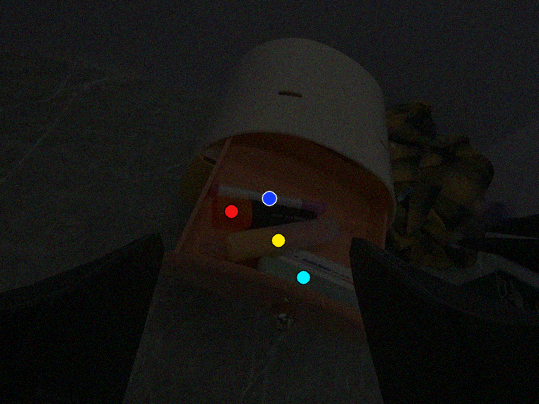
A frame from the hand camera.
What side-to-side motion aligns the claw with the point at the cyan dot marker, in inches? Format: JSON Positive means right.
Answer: {"right_in": 1.4}
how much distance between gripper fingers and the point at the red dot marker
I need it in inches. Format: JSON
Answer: {"value_in": 5.4}
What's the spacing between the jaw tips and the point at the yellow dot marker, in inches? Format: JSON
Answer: {"value_in": 5.3}
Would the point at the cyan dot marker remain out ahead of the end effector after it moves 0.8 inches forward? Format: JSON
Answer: {"value": true}
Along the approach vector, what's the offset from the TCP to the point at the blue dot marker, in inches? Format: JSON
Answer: {"value_in": 4.7}
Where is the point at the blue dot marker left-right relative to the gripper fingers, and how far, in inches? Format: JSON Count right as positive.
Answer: {"right_in": 0.2}
